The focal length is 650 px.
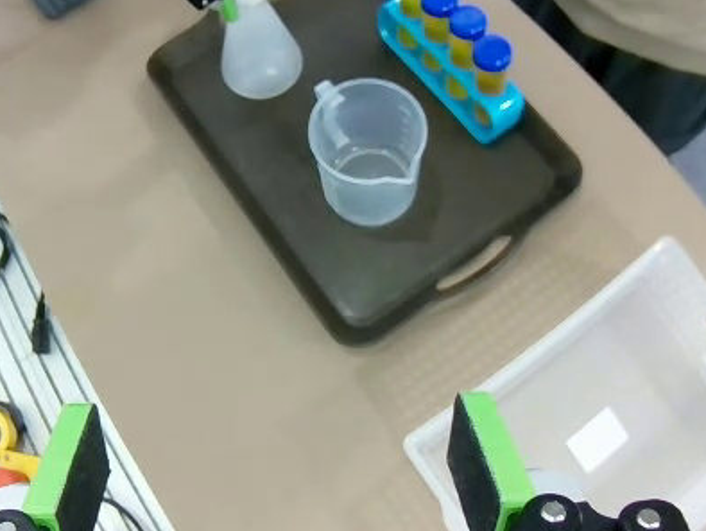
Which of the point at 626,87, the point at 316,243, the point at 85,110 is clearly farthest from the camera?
the point at 626,87

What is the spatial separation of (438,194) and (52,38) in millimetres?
502

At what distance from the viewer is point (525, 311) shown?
58.4 cm

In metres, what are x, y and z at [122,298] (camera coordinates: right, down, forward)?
(-0.222, 0.034, 0.603)

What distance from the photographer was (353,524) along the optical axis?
535 millimetres

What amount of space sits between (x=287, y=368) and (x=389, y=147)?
226mm

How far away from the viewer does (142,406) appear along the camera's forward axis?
572 mm

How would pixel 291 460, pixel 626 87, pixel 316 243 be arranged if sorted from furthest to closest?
pixel 626 87 > pixel 316 243 > pixel 291 460

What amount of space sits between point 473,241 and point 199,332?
269 millimetres

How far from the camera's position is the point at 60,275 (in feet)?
2.012

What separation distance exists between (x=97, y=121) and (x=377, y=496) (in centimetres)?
48.5

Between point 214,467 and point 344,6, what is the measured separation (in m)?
0.503

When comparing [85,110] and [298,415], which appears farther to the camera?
[85,110]

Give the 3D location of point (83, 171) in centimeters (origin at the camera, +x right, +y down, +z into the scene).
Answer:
(-28.6, -9.9, 64.7)

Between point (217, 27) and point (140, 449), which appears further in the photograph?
point (217, 27)

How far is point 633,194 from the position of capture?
61.2 centimetres

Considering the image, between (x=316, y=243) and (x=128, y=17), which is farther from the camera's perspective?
(x=128, y=17)

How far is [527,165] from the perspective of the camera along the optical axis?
623mm

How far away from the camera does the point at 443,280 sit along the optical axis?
590 mm

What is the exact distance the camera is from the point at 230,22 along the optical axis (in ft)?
1.850

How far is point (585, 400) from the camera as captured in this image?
0.557 m

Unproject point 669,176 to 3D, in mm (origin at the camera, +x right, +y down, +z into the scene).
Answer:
(329, -86, 616)

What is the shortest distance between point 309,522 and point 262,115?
15.71 inches
